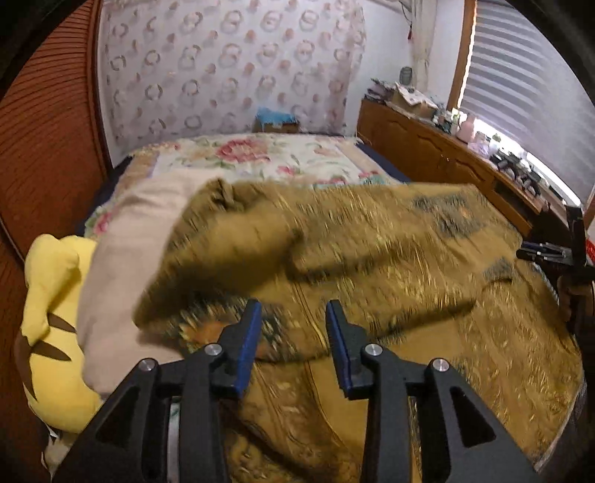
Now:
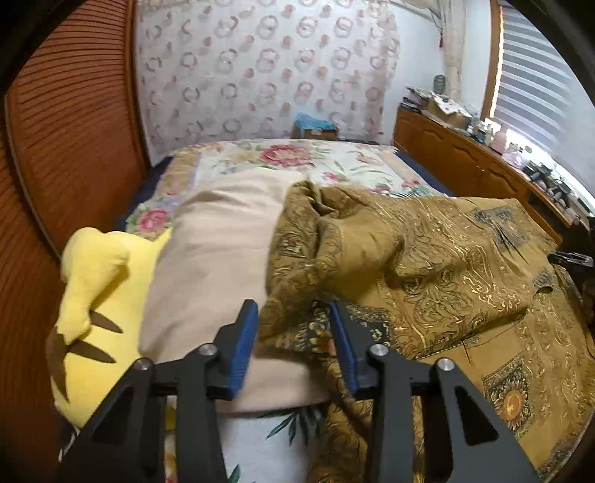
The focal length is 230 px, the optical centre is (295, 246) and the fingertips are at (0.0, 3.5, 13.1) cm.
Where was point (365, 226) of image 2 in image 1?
[256, 220]
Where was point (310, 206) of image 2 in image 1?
[211, 203]
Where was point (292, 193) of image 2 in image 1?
[198, 191]
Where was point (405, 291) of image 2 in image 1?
[309, 285]
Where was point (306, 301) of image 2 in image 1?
[181, 294]
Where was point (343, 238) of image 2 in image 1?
[216, 234]
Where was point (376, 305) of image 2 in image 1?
[270, 299]
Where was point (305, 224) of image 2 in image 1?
[200, 221]
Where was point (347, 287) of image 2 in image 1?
[231, 281]
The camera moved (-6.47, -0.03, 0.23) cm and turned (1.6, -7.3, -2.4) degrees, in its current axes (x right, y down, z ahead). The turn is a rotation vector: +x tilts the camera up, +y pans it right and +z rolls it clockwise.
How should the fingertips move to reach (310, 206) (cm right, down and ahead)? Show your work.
In image 1: (211, 203)
Lens distortion: too large to triangulate
Estimated depth ~ 20.7 cm
Right of the camera = (x - centre x) * depth / focal length = (310 - 295) * 20.7 / 230 = 1.4 cm
Down from the camera = (y - centre y) * depth / focal length = (206 - 246) * 20.7 / 230 = -3.6 cm
Offset = (right, down, depth) - fingertips = (1.4, -3.6, 20.7) - (0.0, 3.5, 13.1) = (1.4, -7.1, 7.6) cm
Would closing now pinch that exact spot? no
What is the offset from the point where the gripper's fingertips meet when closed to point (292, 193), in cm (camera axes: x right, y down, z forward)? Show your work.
In image 1: (198, 191)
Lens distortion: too large to triangulate
Estimated depth ~ 22.2 cm
Right of the camera = (x - centre x) * depth / focal length = (292 - 295) * 22.2 / 230 = -0.3 cm
Down from the camera = (y - centre y) * depth / focal length = (193 - 246) * 22.2 / 230 = -5.1 cm
Offset = (right, down, depth) - fingertips = (-0.3, -5.1, 22.2) - (0.0, 3.5, 13.1) = (-0.3, -8.6, 9.1) cm
Would closing now pinch that exact spot? no
